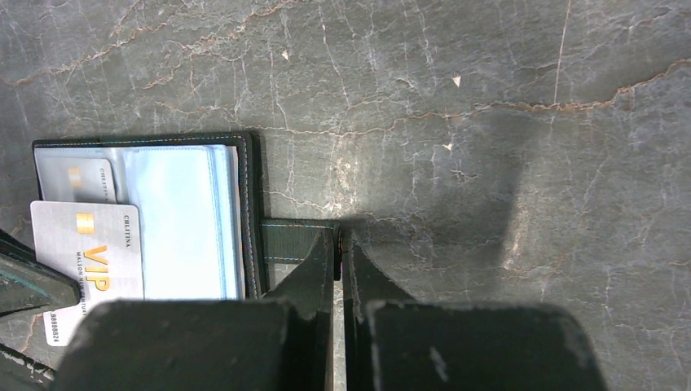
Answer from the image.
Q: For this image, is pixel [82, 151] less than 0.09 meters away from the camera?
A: no
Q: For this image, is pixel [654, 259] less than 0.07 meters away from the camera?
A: no
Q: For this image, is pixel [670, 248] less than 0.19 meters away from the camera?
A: yes
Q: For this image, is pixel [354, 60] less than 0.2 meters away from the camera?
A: yes
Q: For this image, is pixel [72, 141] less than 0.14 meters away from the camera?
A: no
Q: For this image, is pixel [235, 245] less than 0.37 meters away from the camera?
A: yes
